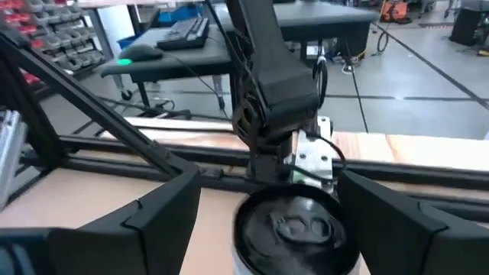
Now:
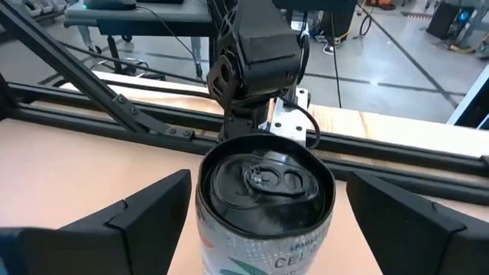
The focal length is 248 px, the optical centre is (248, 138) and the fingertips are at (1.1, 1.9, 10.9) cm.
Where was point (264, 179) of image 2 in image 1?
[292, 228]
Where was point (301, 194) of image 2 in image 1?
[328, 242]
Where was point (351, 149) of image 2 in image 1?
[380, 175]
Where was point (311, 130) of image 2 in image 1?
[337, 159]
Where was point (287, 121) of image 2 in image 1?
[312, 152]
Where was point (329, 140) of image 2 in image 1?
[356, 167]
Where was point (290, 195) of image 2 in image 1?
[318, 243]
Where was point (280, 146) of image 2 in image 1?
[305, 192]
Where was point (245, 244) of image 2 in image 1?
out of view
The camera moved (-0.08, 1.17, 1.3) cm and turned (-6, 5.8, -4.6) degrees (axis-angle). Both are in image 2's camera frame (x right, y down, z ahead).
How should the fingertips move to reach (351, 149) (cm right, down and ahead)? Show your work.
Match in image 1: (380, 175)
Lens distortion: small
With the camera's turn undone = (380, 175) rotated by (6, -5.8, 4.6) degrees = (346, 157)
Disparity in y = 157 − 149 = 8 px, too small to triangulate
Depth ≈ 33.8 cm
Right of the camera = (x − centre x) × depth / focal length = (351 − 248) × 33.8 / 248 = 14.0 cm
Down from the camera = (y − centre y) × depth / focal length = (149 − 138) × 33.8 / 248 = 1.5 cm
Offset = (right, down, depth) − fingertips = (14.0, 1.5, 33.8) − (1.1, 1.9, 10.9) = (12.9, -0.4, 22.9) cm
Between the fingers? no
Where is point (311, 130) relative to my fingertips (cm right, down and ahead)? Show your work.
Match in image 1: (337, 159)
Lens distortion: small
With the camera's turn undone = (337, 159) rotated by (6, -5.8, 4.6) degrees = (308, 139)
Disparity in y = 139 − 130 = 9 px, too small to triangulate
Depth ≈ 35.5 cm
Right of the camera = (x − centre x) × depth / focal length = (311 − 248) × 35.5 / 248 = 9.0 cm
Down from the camera = (y − centre y) × depth / focal length = (130 − 138) × 35.5 / 248 = -1.1 cm
Offset = (right, down, depth) − fingertips = (9.0, -1.1, 35.5) − (1.1, 1.9, 10.9) = (7.9, -3.0, 24.6) cm
Between the fingers? no
